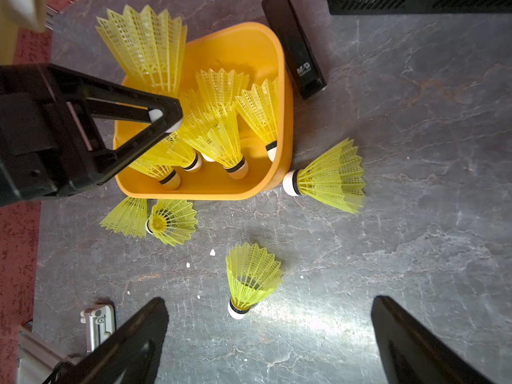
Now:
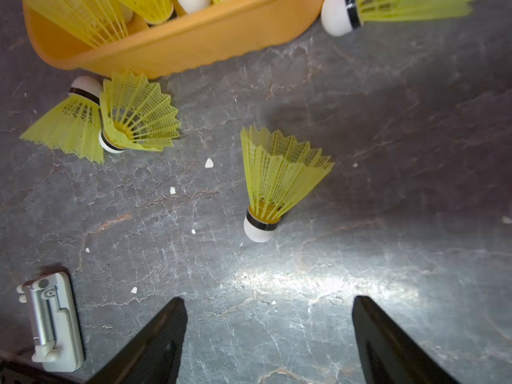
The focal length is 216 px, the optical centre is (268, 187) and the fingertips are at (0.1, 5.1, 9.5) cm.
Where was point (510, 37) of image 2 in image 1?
[395, 219]
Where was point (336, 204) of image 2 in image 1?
[289, 301]
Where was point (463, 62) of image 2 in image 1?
[368, 227]
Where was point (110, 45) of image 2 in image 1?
[163, 194]
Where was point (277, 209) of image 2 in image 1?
[246, 303]
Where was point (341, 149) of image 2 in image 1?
[294, 264]
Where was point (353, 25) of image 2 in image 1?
[298, 194]
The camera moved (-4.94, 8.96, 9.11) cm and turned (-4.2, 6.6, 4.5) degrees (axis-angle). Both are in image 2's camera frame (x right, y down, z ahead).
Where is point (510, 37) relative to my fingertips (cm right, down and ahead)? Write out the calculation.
Same point in image 1: (395, 219)
Lens distortion: small, but non-square pixels can throw off triangulation
Depth by eye ≈ 13.2 cm
Right of the camera ≈ 14.9 cm
Down from the camera ≈ -8.6 cm
Offset = (right, down, depth) - fingertips = (14.9, -8.6, 13.2) - (0.1, 5.1, 9.5) = (14.8, -13.7, 3.7) cm
Between the fingers? no
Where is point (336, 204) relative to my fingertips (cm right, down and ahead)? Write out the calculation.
Same point in image 1: (289, 301)
Lens distortion: small, but non-square pixels can throw off triangulation
Depth by eye ≈ 16.7 cm
Right of the camera = (x - centre x) * depth / focal length = (336 - 268) * 16.7 / 216 = 5.3 cm
Down from the camera = (y - centre y) * depth / focal length = (204 - 187) * 16.7 / 216 = 1.3 cm
Offset = (right, down, depth) - fingertips = (5.3, 1.3, 16.7) - (0.1, 5.1, 9.5) = (5.2, -3.8, 7.2) cm
Between the fingers? no
